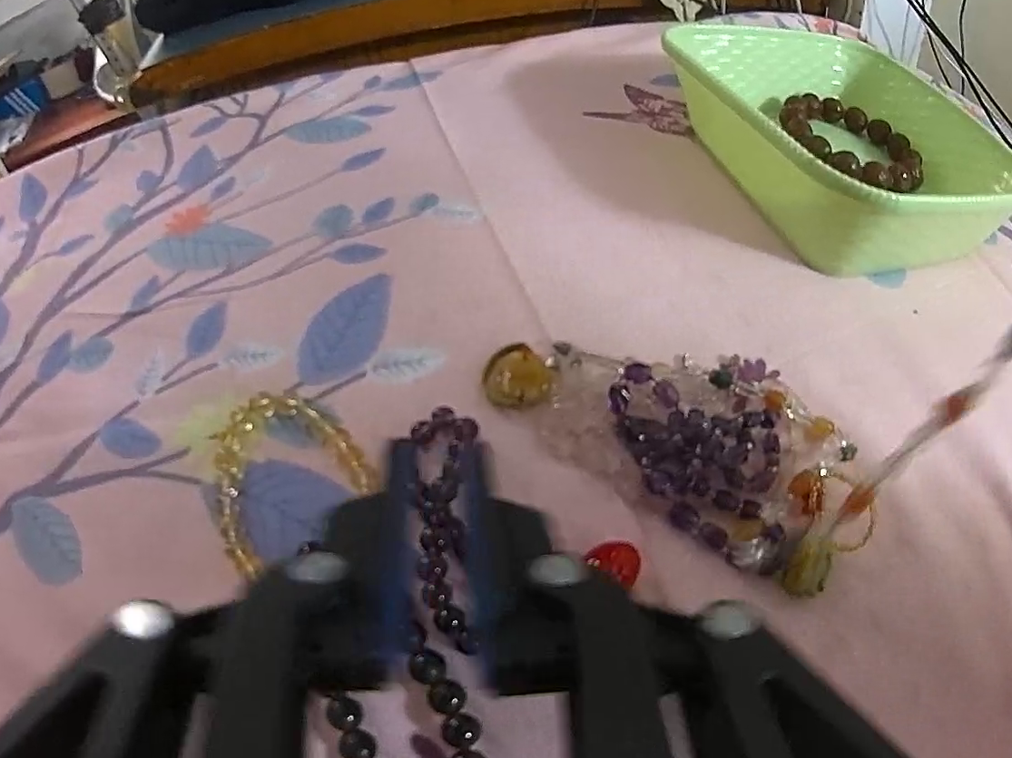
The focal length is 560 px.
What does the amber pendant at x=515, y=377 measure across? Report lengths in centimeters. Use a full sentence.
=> To fit around the amber pendant at x=515, y=377, the fingers should spread 2.2 centimeters.
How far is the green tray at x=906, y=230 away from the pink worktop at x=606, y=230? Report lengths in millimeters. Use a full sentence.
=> The distance separating the green tray at x=906, y=230 and the pink worktop at x=606, y=230 is roughly 124 millimeters.
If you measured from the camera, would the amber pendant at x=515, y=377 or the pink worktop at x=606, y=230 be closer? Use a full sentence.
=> The amber pendant at x=515, y=377 and the pink worktop at x=606, y=230 differ in depth, and the closer of them is the amber pendant.
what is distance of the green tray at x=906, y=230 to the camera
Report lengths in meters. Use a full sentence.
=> The estimated depth of the green tray at x=906, y=230 from the camera is 0.150 meters.
